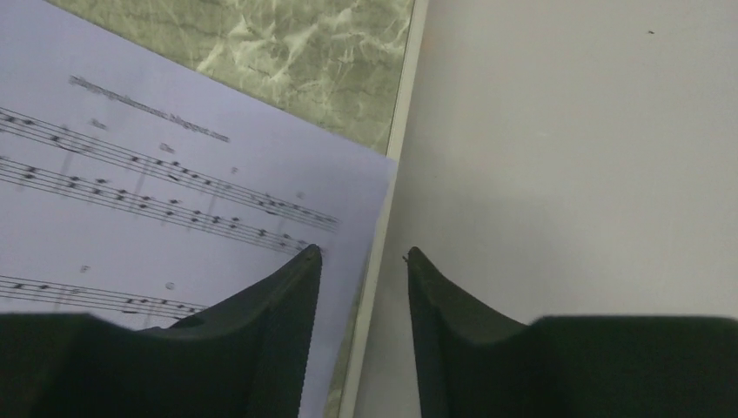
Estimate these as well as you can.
Is the fingertip distance to the sheet music at (172, 186) shorter than 20 centimetres?
Answer:
Yep
